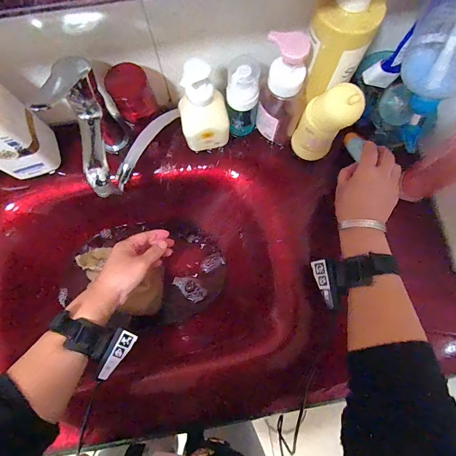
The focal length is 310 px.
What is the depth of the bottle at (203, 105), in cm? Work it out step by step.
Opposite edges: (193, 57), (210, 150)
Actual size ≈ 13.2 cm
Size in the image = sqrt((210 - 193)^2 + (150 - 57)^2) = 95 px
Depth = focal length * actual size / size in the image = 310 * 13.2 / 95 = 43.1 cm
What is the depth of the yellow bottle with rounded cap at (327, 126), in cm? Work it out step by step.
Opposite edges: (357, 86), (295, 154)
Actual size ≈ 12.7 cm
Size in the image = sqrt((357 - 295)^2 + (154 - 86)^2) = 92 px
Depth = focal length * actual size / size in the image = 310 * 12.7 / 92 = 42.8 cm
